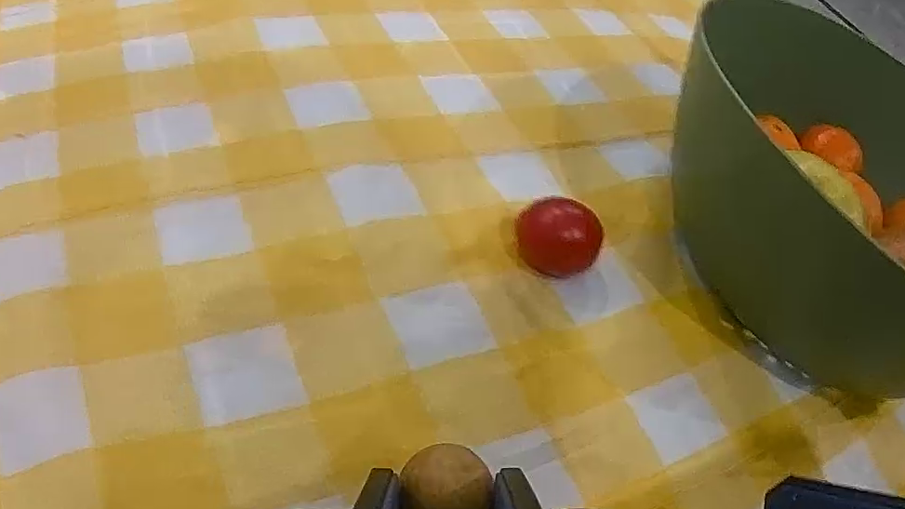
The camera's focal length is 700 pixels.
Of the reddish fruit at pixel <556, 232> and the small brown round fruit at pixel <443, 483>, the one farther from the camera is the reddish fruit.
Side to side, the width of the reddish fruit at pixel <556, 232> is about three centimetres.
